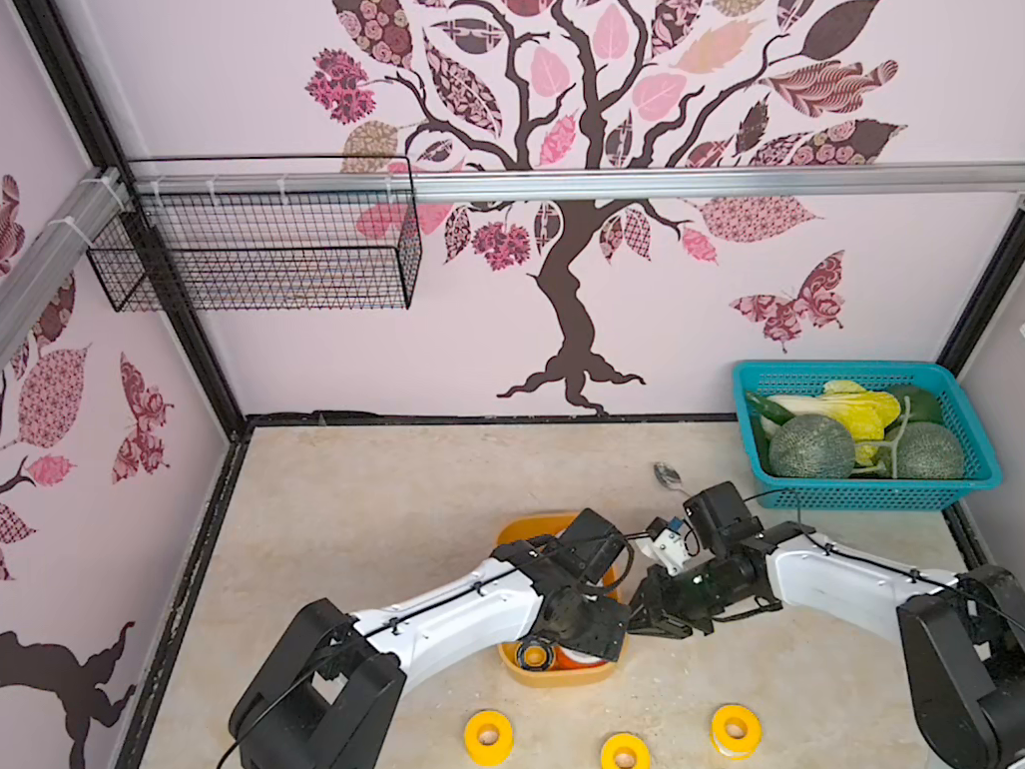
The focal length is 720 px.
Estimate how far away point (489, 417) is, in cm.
127.1
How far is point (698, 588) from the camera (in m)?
0.82
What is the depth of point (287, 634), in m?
0.51
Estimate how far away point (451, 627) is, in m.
0.56
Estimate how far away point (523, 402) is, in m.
1.25
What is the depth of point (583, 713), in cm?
90.6
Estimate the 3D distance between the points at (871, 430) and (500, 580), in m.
0.74
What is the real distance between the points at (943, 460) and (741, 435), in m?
0.28
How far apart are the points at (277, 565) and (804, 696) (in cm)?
74.8
